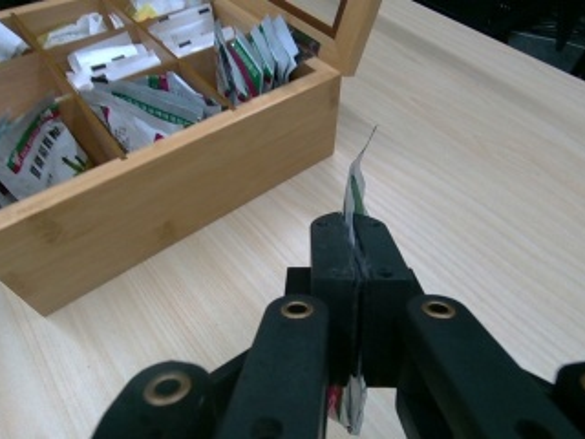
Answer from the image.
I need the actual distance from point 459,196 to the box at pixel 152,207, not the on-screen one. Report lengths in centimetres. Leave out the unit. 22.0
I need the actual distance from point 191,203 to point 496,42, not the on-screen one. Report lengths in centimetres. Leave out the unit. 41.0
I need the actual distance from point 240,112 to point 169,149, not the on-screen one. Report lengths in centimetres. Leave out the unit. 4.9
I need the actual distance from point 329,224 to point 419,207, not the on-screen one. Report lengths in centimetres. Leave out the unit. 20.4
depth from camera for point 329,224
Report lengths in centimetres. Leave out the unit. 10.8
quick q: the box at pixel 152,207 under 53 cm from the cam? Yep.
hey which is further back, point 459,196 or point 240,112 point 459,196
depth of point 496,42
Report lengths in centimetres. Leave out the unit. 45.1
